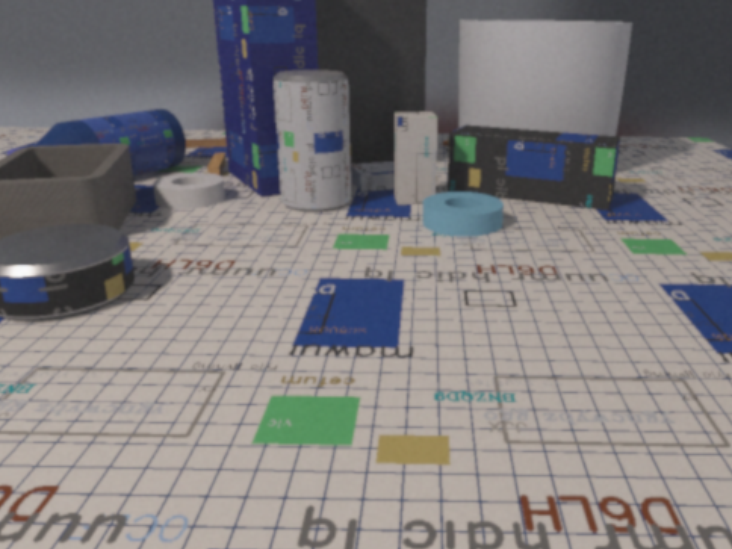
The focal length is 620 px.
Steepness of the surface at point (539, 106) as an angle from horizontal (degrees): 88
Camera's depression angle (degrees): 23
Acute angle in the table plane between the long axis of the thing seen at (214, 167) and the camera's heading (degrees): 6
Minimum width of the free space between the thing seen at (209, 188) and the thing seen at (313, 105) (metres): 0.06
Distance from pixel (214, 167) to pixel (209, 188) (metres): 0.11
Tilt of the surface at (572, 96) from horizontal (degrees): 88
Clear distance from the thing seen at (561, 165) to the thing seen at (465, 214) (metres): 0.06
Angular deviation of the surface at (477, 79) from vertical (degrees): 1
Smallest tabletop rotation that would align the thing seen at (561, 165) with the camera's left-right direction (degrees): 26
